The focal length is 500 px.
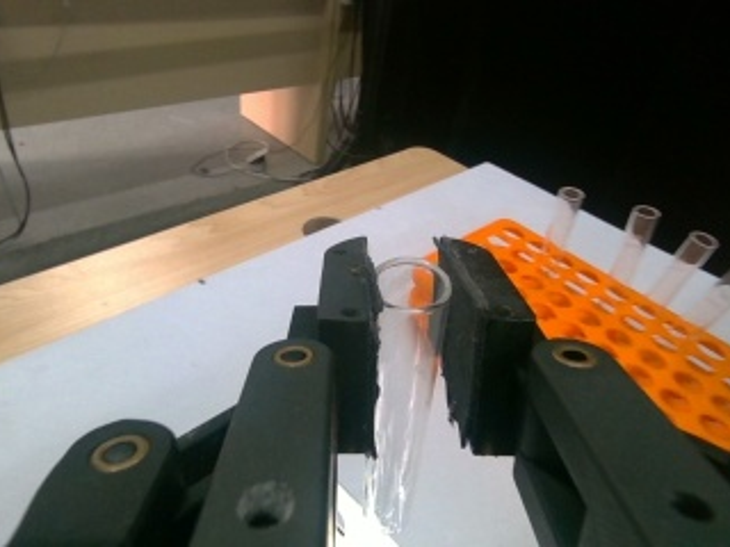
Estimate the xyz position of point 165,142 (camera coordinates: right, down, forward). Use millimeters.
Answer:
(-806, -529, 1973)

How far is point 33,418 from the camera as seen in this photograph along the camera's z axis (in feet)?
0.90

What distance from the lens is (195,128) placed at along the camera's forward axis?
6.903 ft

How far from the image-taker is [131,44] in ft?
4.38

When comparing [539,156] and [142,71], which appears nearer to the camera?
[539,156]

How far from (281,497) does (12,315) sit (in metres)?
0.39

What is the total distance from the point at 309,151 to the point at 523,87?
0.96 meters

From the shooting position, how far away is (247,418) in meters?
0.06

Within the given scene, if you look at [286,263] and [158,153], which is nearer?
[286,263]

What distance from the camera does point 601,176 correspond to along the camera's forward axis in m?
1.13

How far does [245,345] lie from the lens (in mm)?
339

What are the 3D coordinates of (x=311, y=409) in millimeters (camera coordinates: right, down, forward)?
(-7, 17, 63)

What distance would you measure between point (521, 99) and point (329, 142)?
866 mm

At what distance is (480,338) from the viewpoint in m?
0.08

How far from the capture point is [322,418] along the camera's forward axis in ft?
0.20

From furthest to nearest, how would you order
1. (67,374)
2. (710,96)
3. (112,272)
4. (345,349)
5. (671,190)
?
(671,190), (710,96), (112,272), (67,374), (345,349)

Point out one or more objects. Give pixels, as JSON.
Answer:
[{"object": "clear glass test tube", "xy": [402, 377]}]

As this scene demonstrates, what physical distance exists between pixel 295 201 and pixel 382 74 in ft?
3.26
